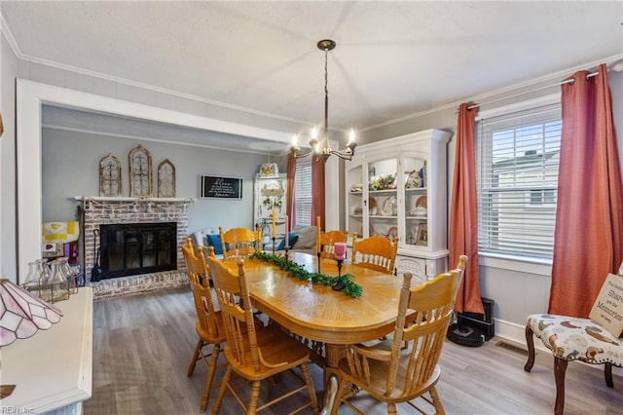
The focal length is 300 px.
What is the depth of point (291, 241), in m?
4.81
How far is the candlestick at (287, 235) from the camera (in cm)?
235.4
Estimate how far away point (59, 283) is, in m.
1.62
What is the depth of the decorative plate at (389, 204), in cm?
365.6
